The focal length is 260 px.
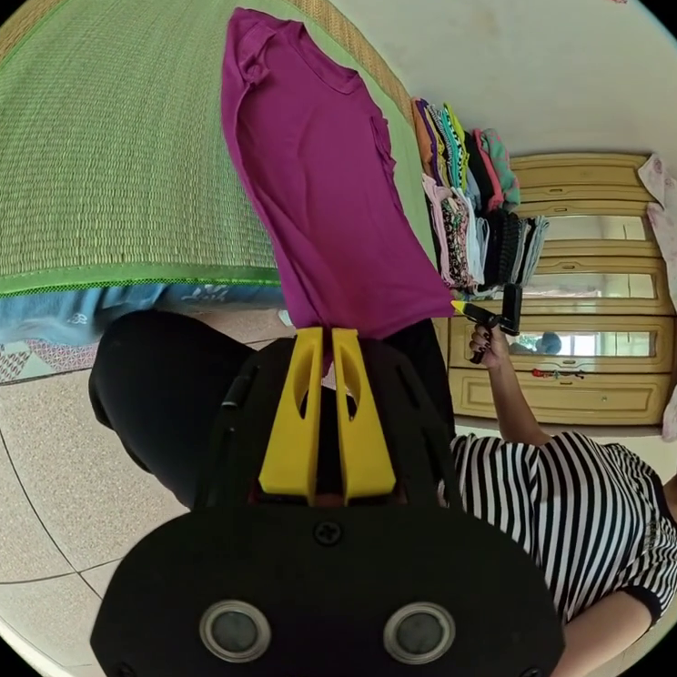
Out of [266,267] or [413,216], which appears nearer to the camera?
[266,267]

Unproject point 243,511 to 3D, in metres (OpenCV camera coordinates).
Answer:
(-0.022, 0.040, 0.049)

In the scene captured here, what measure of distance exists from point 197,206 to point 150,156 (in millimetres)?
68

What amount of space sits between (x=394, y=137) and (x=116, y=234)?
0.778m

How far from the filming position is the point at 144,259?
0.164 meters

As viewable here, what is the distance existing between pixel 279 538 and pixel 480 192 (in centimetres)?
144.7

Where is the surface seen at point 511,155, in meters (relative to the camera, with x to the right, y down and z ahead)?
(1.098, -1.146, 1.148)

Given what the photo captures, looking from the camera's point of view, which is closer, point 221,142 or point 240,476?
point 240,476

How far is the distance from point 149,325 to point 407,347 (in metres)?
0.460

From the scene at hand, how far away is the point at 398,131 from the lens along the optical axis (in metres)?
0.640

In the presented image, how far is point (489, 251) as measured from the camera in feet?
3.531

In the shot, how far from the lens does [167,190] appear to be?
6.94 inches

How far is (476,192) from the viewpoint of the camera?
1037 mm

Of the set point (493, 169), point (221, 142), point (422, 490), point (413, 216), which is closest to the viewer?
point (422, 490)

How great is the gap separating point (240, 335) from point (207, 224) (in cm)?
60.3

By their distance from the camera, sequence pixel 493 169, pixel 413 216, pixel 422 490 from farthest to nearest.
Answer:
1. pixel 493 169
2. pixel 413 216
3. pixel 422 490

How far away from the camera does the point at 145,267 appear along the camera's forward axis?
16.5 centimetres

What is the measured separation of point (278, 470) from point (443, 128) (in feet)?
3.847

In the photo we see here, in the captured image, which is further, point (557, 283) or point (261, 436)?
point (557, 283)

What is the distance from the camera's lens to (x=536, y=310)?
1248mm

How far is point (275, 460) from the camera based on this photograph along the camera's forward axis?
0.067m

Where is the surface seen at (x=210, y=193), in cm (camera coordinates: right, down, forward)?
(-12.7, -14.6, 21.4)

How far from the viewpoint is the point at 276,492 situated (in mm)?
60
